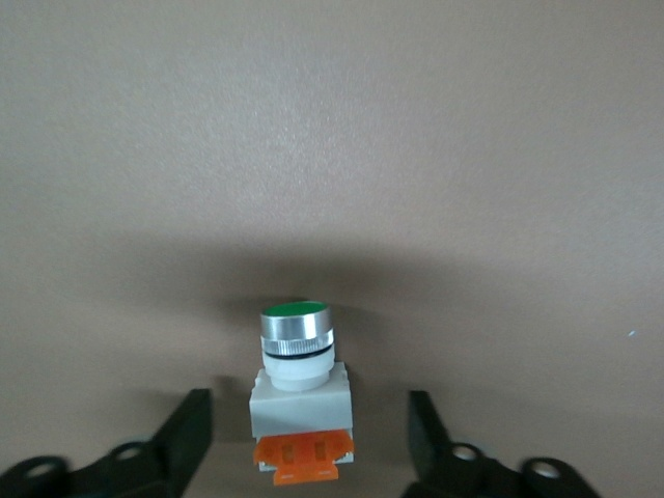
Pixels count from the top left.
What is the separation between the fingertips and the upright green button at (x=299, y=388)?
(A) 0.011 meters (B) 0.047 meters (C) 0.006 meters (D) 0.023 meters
(D) 0.023 meters
